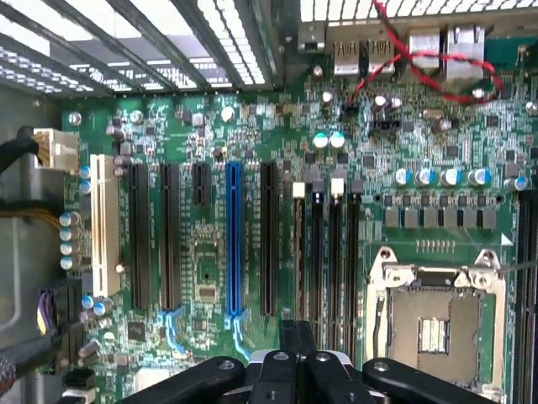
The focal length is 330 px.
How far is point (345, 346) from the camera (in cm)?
19.7
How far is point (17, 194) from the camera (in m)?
0.191
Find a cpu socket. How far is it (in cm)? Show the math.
Location: (432, 319)
Opposite edges: (366, 319), (505, 325)
Size in pixels = √((505 − 366)² + (325 − 319)²) = 139 px
True size ≈ 7.8 cm
Depth = focal length × true size / size in pixels = 330 × 7.8 / 139 = 18.5 cm
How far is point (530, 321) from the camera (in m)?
0.182
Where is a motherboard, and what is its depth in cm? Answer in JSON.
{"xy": [253, 167], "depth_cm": 20.0}
